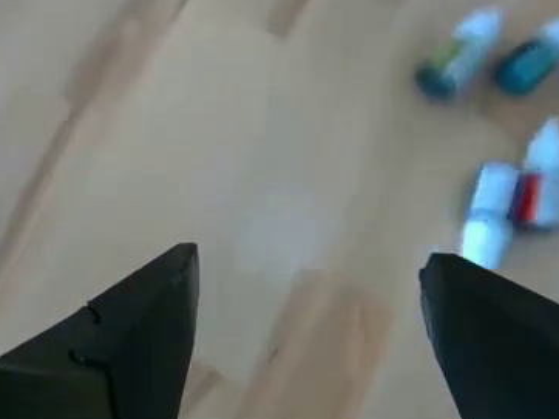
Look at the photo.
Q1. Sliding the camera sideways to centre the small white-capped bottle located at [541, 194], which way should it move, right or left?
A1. right

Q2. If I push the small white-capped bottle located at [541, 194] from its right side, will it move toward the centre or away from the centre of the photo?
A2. toward the centre

